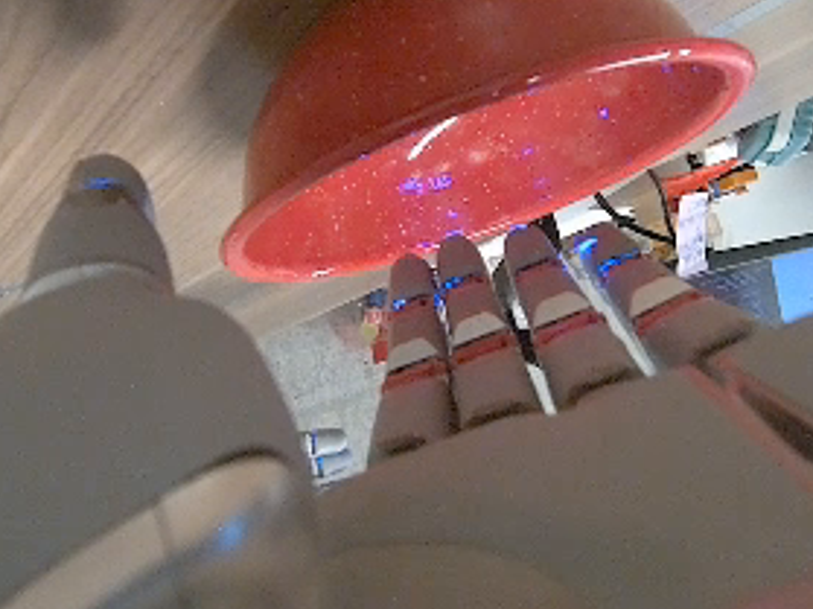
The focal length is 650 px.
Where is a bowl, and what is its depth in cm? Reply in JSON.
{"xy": [502, 77], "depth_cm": 13.0}
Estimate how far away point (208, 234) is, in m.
0.36
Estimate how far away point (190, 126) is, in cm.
22.9
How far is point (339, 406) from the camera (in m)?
1.16
